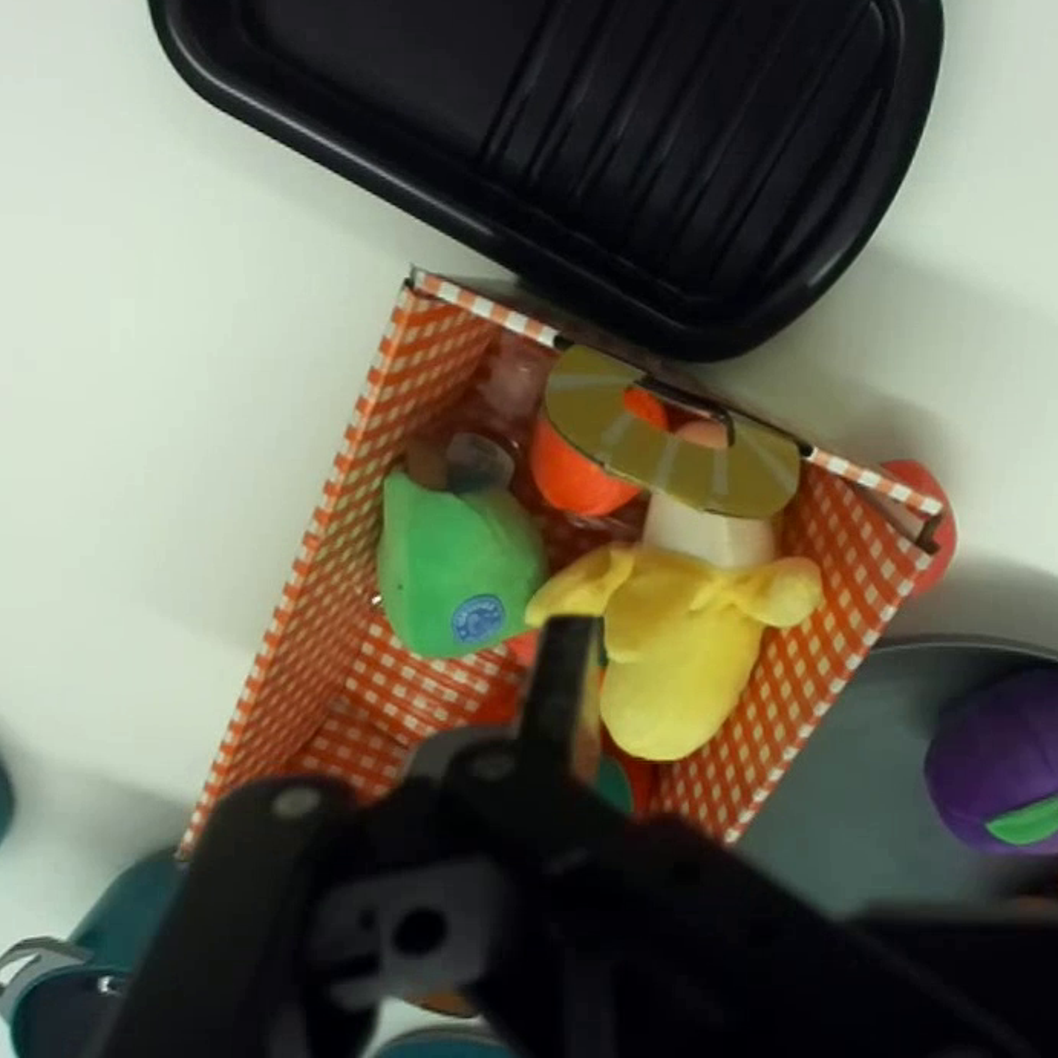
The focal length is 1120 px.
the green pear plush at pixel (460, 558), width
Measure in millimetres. 58 millimetres
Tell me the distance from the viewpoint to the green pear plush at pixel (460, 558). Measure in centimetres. 38.1 centimetres
